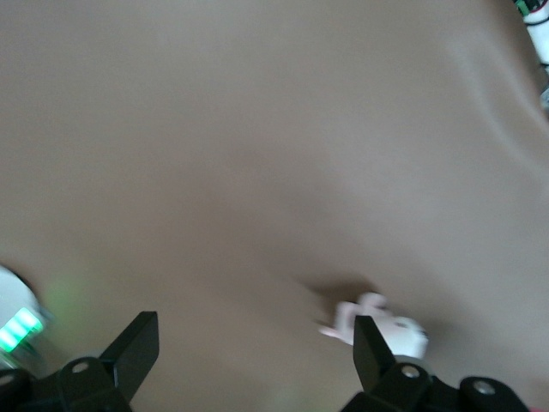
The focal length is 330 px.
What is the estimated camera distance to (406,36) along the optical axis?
52.0 cm

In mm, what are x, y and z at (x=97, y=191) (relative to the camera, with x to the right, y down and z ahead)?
(-314, -31, 578)

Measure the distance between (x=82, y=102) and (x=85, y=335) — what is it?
1.564ft

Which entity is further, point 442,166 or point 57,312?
point 57,312

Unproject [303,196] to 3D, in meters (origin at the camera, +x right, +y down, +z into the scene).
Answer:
(0.048, -0.023, 0.612)

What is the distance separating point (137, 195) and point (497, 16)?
25.96 inches

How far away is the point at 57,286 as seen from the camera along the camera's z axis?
64.4cm

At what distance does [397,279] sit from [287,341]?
277mm

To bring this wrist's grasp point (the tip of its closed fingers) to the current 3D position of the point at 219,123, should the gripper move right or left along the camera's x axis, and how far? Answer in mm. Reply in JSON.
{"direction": "left", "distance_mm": 85}

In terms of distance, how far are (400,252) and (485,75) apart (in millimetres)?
350

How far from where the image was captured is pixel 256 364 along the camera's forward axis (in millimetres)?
764

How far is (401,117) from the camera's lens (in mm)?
569

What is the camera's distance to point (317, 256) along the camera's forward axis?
2.176 ft

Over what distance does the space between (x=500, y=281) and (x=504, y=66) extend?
0.452 meters

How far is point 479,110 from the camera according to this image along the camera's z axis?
1.890 ft

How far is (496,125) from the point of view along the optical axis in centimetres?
59.0

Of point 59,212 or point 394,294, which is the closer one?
point 59,212

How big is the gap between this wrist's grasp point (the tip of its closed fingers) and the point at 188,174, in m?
0.455

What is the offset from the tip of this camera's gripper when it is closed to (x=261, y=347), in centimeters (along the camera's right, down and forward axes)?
(-2.5, 24.7, 58.0)

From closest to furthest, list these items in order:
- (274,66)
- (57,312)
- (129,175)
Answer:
(274,66), (129,175), (57,312)

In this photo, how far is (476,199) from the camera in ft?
2.115

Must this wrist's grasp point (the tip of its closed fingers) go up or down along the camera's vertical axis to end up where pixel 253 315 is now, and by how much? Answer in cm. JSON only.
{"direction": "down", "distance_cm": 16.3}

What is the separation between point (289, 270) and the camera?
0.671 meters

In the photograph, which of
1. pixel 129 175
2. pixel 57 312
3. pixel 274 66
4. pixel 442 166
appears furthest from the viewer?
pixel 57 312

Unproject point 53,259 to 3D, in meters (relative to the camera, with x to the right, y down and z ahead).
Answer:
(-0.421, 0.094, 0.621)

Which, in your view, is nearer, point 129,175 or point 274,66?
point 274,66

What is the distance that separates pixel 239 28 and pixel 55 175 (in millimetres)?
391
